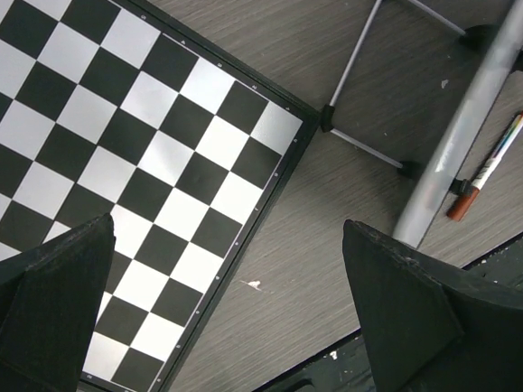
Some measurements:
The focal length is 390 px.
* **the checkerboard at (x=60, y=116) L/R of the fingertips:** left
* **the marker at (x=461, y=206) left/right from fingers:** 24.0 cm to the right
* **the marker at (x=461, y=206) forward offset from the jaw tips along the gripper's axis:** 15.5 cm
